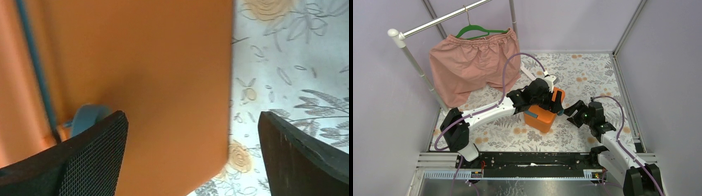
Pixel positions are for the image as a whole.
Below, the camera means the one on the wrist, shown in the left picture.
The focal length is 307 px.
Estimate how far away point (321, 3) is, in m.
0.157
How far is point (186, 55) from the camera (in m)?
0.189
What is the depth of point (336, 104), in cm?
16.8
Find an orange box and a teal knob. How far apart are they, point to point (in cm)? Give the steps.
Orange box: at (126, 24), depth ≈ 15.6 cm
Teal knob: at (86, 117), depth ≈ 14.0 cm
Offset across the image ≈ 4.8 cm
Depth offset = 15.6 - 14.0 = 1.6 cm
Total distance = √(offset across the image² + depth offset²) = √(4.8² + 1.6²) = 5.1 cm
